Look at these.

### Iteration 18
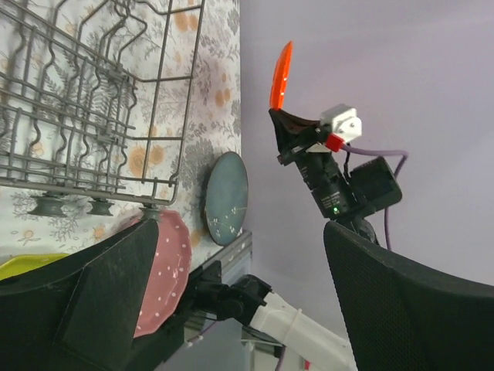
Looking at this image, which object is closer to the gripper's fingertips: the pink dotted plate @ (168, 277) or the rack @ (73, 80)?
The rack.
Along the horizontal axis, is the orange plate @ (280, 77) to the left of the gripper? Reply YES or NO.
NO.
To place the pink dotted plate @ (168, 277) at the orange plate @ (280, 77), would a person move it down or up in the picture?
Up.

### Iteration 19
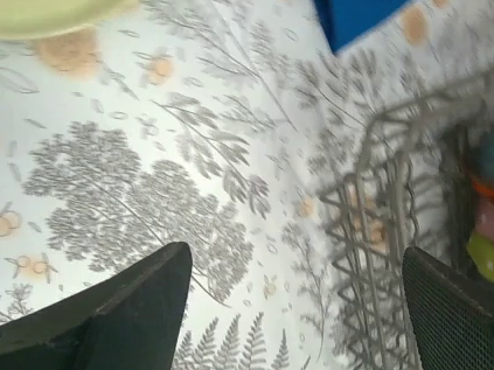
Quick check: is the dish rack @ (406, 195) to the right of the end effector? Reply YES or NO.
YES.
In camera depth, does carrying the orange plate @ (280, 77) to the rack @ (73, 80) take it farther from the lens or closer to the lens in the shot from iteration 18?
Closer.
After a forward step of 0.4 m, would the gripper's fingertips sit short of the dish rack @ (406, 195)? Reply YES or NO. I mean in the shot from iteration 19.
NO.
